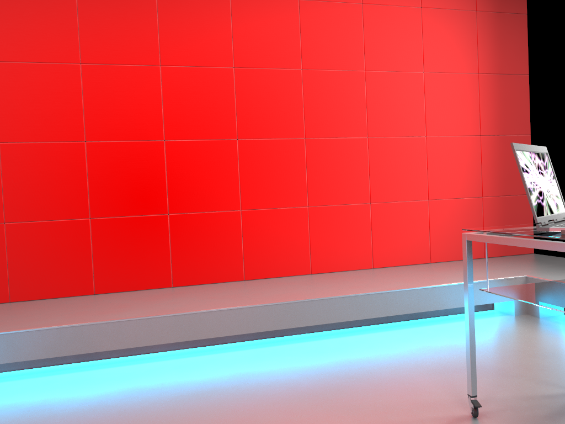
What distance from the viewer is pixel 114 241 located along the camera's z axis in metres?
3.23

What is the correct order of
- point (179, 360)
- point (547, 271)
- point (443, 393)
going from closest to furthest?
point (443, 393) < point (179, 360) < point (547, 271)

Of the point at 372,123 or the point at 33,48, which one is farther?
the point at 372,123

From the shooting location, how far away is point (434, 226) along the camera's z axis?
12.7 ft

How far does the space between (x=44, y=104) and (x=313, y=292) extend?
206cm

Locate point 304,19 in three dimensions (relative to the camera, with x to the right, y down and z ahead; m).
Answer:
(0.16, -1.40, 3.55)

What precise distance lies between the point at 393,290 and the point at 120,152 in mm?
1958

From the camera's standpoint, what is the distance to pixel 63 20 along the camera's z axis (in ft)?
10.2

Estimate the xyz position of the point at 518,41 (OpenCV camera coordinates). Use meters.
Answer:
(1.96, -1.41, 4.05)

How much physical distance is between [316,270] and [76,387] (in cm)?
185

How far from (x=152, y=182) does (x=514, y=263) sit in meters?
2.71

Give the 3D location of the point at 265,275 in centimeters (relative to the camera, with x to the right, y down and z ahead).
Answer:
(-12, 45, 351)

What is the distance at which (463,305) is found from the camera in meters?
3.03

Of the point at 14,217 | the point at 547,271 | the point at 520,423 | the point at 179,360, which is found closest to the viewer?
the point at 520,423

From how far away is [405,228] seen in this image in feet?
12.5

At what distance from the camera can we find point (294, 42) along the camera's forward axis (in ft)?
11.6

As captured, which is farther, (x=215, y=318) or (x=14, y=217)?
(x=14, y=217)

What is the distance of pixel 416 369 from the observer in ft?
7.52

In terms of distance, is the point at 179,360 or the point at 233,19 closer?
the point at 179,360

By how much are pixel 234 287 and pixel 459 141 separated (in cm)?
214

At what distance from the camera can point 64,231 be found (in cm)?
315

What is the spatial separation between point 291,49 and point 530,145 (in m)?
2.24

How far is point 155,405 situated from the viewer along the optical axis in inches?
79.8
